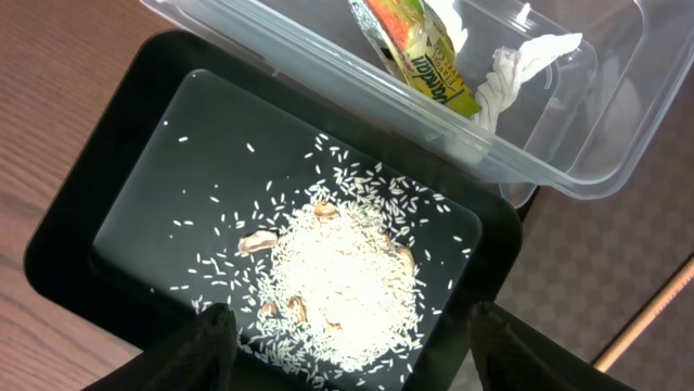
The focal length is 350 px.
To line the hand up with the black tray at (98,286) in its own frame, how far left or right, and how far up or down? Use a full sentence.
In the gripper's own frame, pointing the fingers straight at the black tray at (98,286) calls for a shift of 17.8 cm to the left and 9.4 cm down.
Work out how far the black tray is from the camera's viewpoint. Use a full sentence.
In camera coordinates, the black tray has a depth of 24.7 cm.
